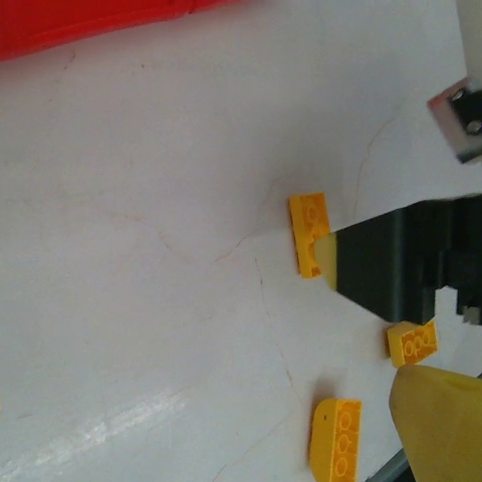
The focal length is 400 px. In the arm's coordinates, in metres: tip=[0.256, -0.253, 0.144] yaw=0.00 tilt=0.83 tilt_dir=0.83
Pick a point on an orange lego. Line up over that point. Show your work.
Orange lego: at (309, 216)
Where the gripper would land: (42, 338)
Offset right in the image ≈ 0.192 m
Offset up in the image ≈ 0.078 m
Image right, in the arm's axes = (cos(yaw), sin(yaw)) = (cos(0.00), sin(0.00)) = (1.000, 0.000)
Image up, in the arm's axes = (-sin(yaw), cos(yaw)) = (0.000, 1.000)
Move = offset right * image right + offset up * image up = 0.192 * (1.000, 0.000) + 0.078 * (0.000, 1.000) = (0.192, 0.078) m
Goal = tip + move = (0.256, -0.253) + (0.192, 0.078) = (0.448, -0.175) m
Length of the move = sqrt(0.192^2 + 0.078^2) = 0.207 m
Lined up before the move (within 0.02 m)? 0.207 >= 0.02, so no
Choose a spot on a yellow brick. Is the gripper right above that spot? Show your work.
Yellow brick: at (336, 417)
Where the gripper would land: (42, 338)
Offset right in the image ≈ 0.206 m
Offset up in the image ≈ -0.071 m
Image right, in the arm's axes = (cos(yaw), sin(yaw)) = (cos(0.00), sin(0.00)) = (1.000, 0.000)
Image up, in the arm's axes = (-sin(yaw), cos(yaw)) = (0.000, 1.000)
Move = offset right * image right + offset up * image up = 0.206 * (1.000, 0.000) + (-0.071) * (0.000, 1.000) = (0.206, -0.071) m
Goal = tip + move = (0.256, -0.253) + (0.206, -0.071) = (0.462, -0.324) m
Length of the move = sqrt(0.206^2 + (-0.071)^2) = 0.218 m
Lined up (within 0.02 m)? 0.218 >= 0.02, so no
